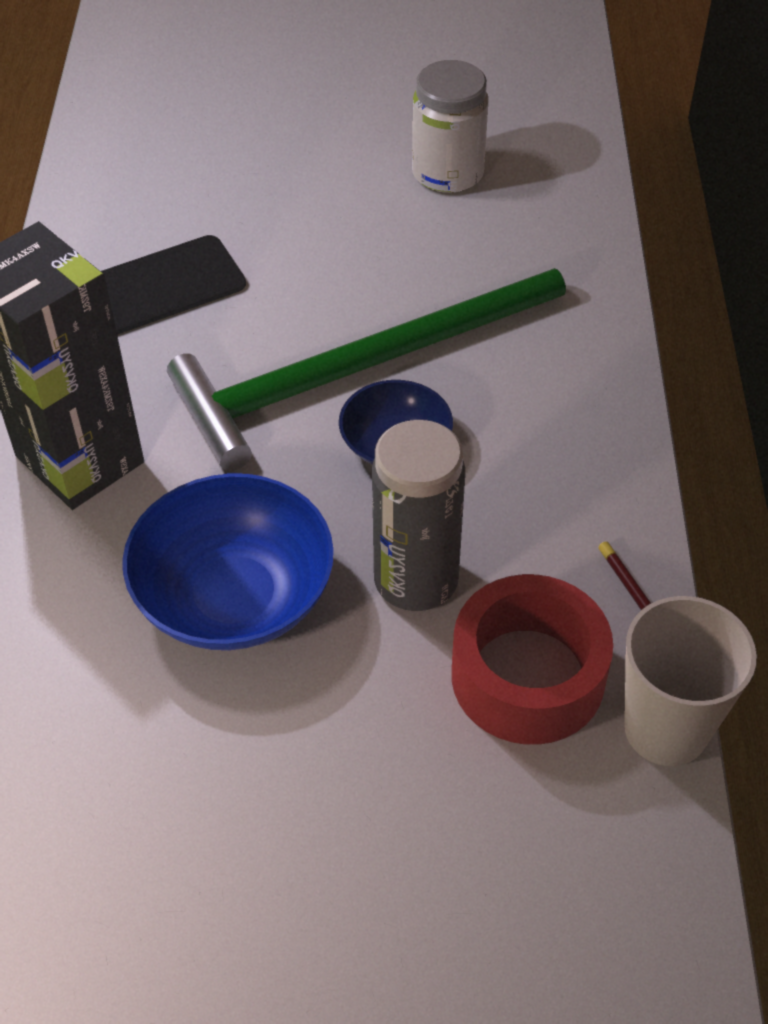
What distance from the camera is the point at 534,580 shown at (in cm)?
96.2

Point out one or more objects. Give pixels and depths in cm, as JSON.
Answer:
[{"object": "jar", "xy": [417, 514], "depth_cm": 91.0}, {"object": "box", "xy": [62, 369], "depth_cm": 96.3}]

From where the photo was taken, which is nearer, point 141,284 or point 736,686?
point 736,686

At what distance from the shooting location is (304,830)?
0.901 meters

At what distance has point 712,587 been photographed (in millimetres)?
1962

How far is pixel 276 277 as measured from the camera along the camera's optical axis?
4.005 ft

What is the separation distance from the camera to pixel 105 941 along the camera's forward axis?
0.856 meters

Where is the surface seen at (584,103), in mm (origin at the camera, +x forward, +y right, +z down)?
(1372, 196, -399)

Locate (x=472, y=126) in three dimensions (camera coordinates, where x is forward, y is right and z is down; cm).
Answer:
(123.2, 7.8, -33.8)

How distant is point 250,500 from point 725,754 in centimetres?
99.0

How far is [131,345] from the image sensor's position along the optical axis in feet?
3.840

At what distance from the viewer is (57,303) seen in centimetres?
92.2

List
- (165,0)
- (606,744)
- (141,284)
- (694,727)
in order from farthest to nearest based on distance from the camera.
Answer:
(165,0) → (141,284) → (606,744) → (694,727)

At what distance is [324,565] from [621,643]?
0.709ft

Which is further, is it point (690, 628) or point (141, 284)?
point (141, 284)

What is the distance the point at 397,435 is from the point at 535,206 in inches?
17.60

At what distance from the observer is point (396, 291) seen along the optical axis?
1.209m

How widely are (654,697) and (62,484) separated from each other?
464 millimetres
